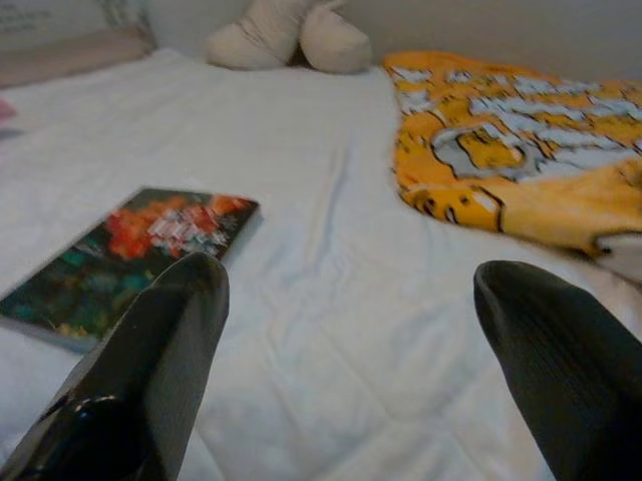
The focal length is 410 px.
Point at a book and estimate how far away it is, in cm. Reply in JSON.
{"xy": [70, 305], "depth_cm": 31.1}
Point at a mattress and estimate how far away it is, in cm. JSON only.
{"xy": [355, 368], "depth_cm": 28.4}
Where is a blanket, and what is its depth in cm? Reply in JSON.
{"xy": [520, 152], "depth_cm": 60.4}
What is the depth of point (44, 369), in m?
0.282
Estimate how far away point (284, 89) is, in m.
0.911
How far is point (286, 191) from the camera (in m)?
0.492
